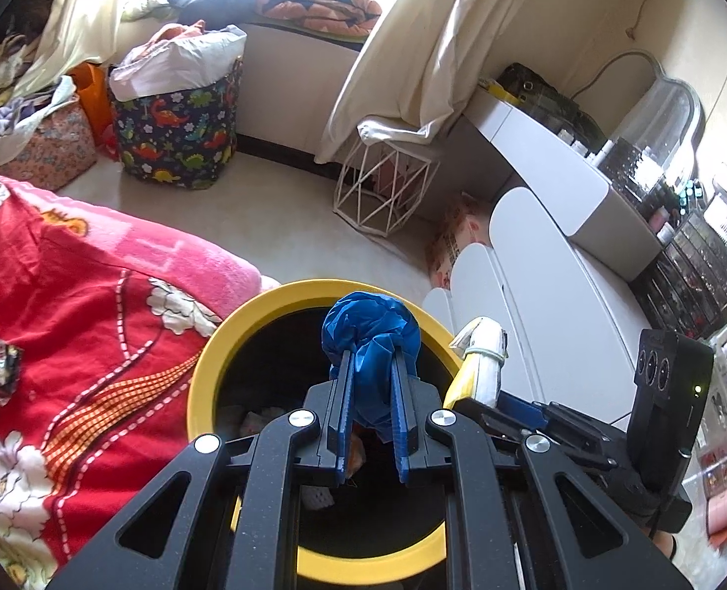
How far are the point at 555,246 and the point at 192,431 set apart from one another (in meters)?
0.616

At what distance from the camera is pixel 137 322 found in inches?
8.02

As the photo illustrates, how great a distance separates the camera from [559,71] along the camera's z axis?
89.5cm

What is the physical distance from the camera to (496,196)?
52.54 inches

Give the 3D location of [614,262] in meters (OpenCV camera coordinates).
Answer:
(0.561, -0.069, 0.509)

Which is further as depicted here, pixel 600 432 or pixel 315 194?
pixel 315 194

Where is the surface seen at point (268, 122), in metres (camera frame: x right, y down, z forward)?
(-0.434, -0.783, 1.184)

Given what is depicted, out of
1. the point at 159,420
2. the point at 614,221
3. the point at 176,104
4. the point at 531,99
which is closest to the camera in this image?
the point at 159,420

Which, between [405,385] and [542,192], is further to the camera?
[542,192]

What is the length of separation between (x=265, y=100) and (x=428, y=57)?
2.347 ft

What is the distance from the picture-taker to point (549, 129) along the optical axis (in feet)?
2.864

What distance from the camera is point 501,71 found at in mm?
948

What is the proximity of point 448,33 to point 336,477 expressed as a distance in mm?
1142

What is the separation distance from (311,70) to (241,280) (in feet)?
3.741

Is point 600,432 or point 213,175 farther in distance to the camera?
point 213,175

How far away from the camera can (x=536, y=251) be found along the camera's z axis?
1.803 ft

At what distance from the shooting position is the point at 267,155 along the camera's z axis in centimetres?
131.1

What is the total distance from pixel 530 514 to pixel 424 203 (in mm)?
1419

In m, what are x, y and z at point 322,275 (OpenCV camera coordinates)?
(-0.140, -0.065, 1.031)

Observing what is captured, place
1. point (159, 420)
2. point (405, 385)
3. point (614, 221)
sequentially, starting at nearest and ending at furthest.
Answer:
point (405, 385) < point (159, 420) < point (614, 221)

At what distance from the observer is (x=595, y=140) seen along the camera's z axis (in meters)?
0.856

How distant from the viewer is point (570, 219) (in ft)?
1.538

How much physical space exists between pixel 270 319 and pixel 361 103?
3.433 ft
